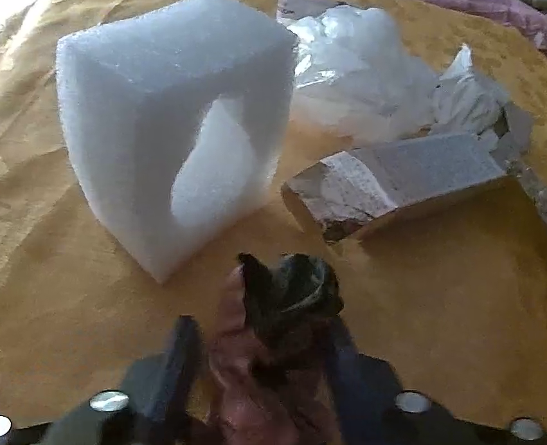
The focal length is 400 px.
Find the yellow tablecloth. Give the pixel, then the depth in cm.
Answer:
[32, 254], 13.3 cm

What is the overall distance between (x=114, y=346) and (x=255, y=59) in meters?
0.099

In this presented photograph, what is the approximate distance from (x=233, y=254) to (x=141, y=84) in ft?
0.264

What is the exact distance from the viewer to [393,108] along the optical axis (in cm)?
16.5

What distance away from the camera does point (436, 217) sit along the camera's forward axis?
0.593 feet

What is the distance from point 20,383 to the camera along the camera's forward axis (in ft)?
0.339

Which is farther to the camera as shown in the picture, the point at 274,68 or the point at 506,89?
the point at 506,89

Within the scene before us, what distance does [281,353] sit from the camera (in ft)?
0.322

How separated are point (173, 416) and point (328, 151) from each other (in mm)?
151

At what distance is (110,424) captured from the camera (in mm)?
66

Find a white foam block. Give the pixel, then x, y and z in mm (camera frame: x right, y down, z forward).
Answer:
[180,125], at (-22, -24, 93)

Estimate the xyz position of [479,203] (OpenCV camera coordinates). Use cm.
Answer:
(11.1, -1.1, 19.4)

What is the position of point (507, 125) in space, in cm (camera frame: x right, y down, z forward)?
(14.4, -6.0, 20.9)

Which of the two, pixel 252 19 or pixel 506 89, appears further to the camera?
pixel 506 89

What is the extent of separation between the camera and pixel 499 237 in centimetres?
18.1

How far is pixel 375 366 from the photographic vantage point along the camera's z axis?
8.7 cm

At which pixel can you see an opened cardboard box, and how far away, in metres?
[399, 184], 0.147 metres

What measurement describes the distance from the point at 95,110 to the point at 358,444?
0.318ft

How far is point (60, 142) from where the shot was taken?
0.172 meters

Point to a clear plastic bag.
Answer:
(355, 68)

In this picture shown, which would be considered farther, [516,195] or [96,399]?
[516,195]
